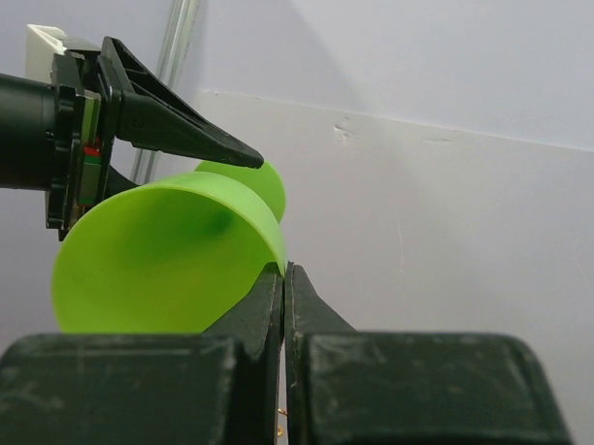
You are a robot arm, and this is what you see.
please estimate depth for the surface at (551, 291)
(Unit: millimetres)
Roughly 357 millimetres from the viewpoint.
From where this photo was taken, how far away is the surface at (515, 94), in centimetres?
The surface at (515, 94) sits about 39.0 centimetres away.
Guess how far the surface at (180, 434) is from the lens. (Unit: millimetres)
The surface at (180, 434) sits about 29 millimetres away.
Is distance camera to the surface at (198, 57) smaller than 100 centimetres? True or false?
true
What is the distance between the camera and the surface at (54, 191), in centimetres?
It's about 18.1 centimetres away.
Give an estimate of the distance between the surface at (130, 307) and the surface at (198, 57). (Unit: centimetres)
Roughly 60.6 centimetres in a straight line.
